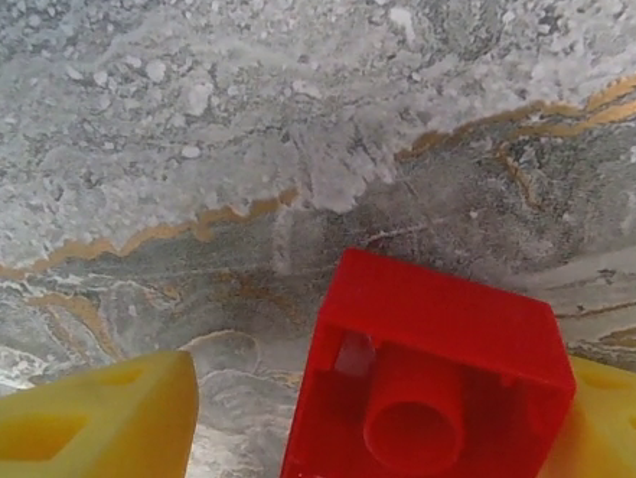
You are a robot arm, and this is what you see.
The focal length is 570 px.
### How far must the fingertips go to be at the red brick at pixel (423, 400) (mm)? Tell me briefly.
28 millimetres.

